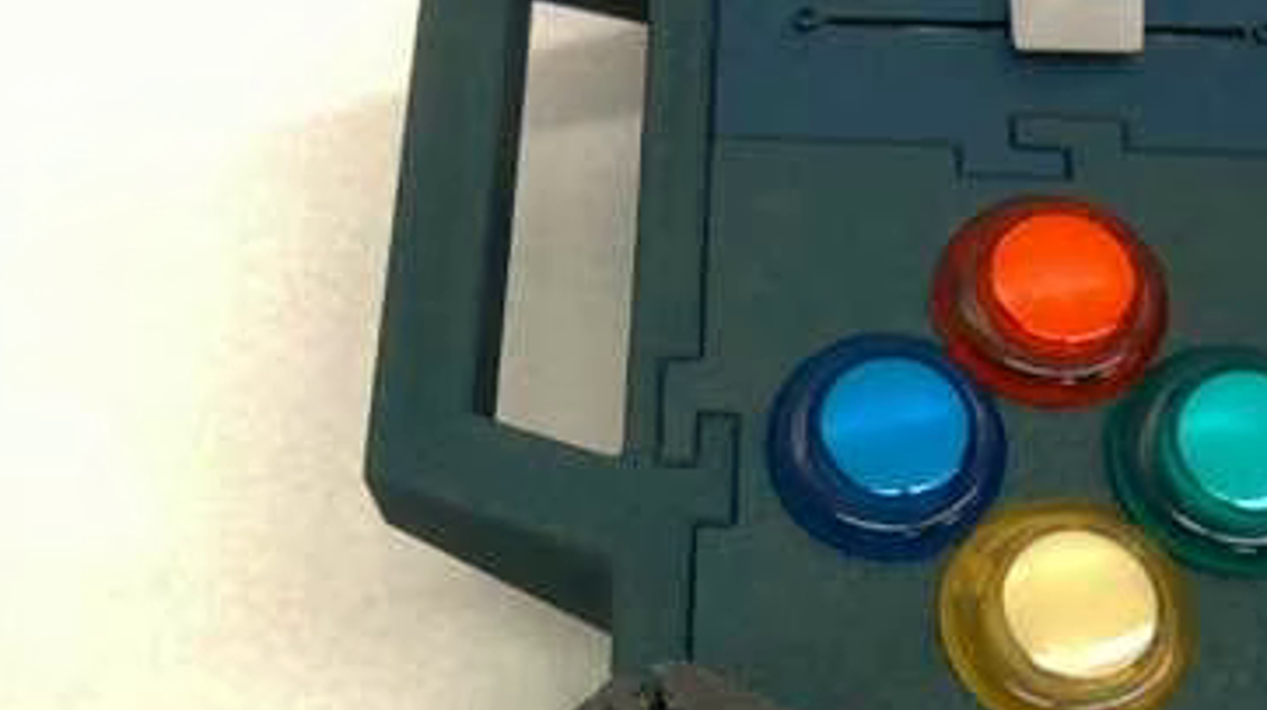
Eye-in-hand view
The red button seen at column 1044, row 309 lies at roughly 21 cm from the camera.
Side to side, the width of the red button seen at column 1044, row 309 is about 3 cm.
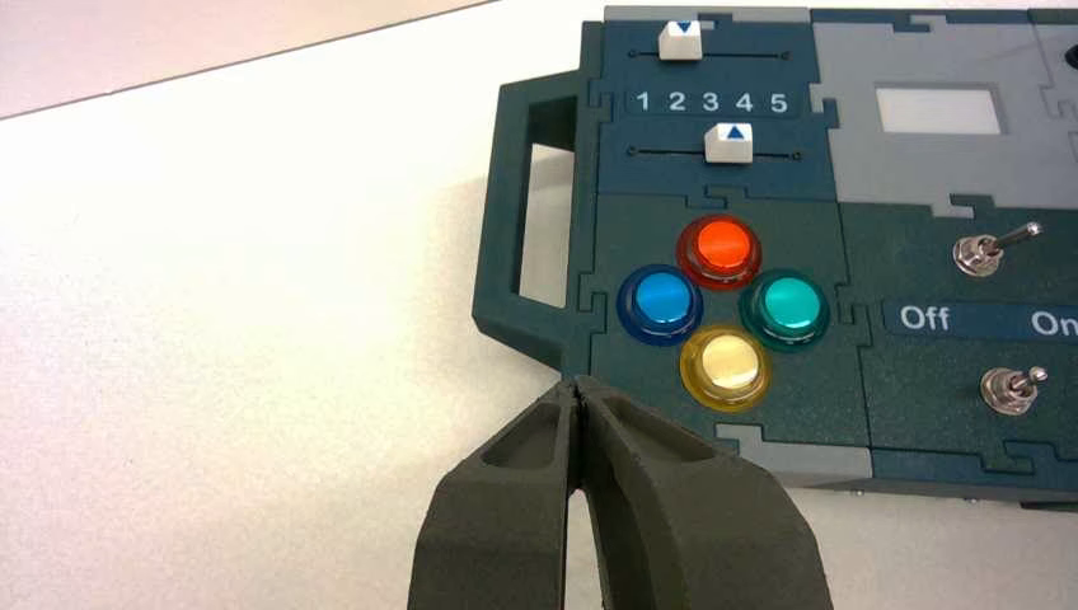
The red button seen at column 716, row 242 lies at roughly 21 cm from the camera.
